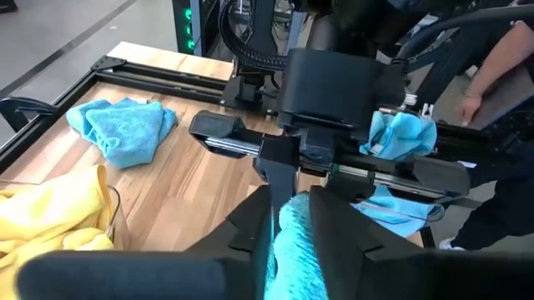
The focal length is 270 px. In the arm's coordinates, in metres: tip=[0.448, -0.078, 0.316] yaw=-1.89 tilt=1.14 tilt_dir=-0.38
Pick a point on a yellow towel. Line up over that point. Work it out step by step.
Yellow towel: at (54, 215)
Spot straight below the gripper: below the picture
Gap right in the picture ≈ -0.227 m
Gap up in the picture ≈ 0.097 m
Picture right, in the arm's axes = (cos(yaw), sin(yaw)) = (cos(-1.89), sin(-1.89)) = (-0.314, -0.949)
Picture up, in the arm's axes = (-sin(yaw), cos(yaw)) = (0.949, -0.314)
Move = gap right * picture right + gap up * picture up = -0.227 * (-0.314, -0.949) + 0.097 * (0.949, -0.314) = (0.163, 0.185) m
New position = tip + move = (0.448, -0.078) + (0.163, 0.185) = (0.611, 0.107) m
Length of the move = sqrt(0.163^2 + 0.185^2) = 0.247 m
Lined up already (within 0.02 m)? 0.247 >= 0.02, so no
